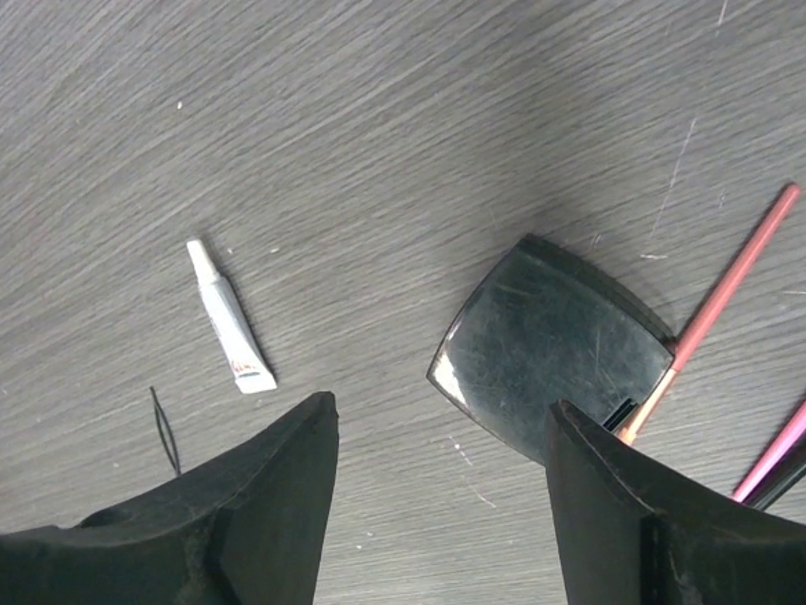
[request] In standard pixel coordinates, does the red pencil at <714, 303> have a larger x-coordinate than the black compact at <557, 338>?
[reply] yes
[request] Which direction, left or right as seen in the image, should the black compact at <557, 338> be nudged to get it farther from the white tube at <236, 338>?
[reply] right
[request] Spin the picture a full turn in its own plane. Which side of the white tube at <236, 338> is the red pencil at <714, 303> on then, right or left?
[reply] right
